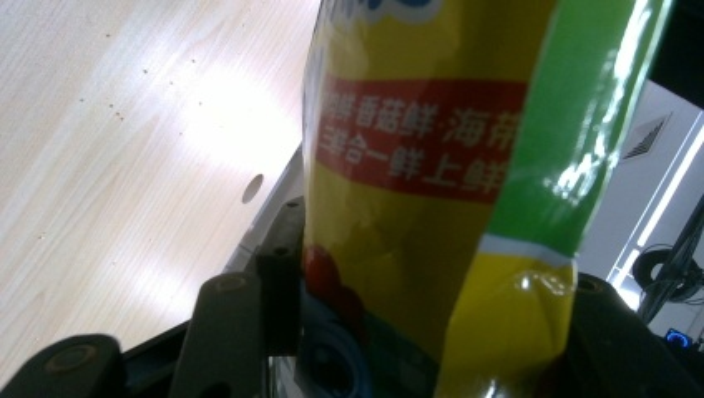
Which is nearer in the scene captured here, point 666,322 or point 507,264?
point 507,264

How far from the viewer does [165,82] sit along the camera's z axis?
24.8 centimetres

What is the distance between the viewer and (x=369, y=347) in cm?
6.4

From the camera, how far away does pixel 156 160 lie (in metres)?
0.286

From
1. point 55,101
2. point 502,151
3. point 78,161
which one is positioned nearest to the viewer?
point 502,151

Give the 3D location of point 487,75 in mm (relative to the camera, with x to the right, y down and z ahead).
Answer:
(18, -17, 49)

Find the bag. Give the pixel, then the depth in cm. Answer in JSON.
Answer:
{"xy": [415, 166], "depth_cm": 5.5}

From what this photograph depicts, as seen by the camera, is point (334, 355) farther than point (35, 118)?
No

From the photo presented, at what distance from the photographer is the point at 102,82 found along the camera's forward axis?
0.204 meters

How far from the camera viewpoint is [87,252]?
0.885ft

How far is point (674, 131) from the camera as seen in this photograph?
3.430 meters

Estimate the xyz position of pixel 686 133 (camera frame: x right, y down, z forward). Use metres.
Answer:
(3.146, -0.615, 3.364)

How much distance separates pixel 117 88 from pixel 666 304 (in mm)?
2609

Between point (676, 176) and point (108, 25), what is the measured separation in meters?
4.433

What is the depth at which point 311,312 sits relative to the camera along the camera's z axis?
7.1 cm

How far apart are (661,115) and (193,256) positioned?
457.7 cm

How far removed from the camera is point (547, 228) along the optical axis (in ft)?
0.182

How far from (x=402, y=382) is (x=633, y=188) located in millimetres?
4337
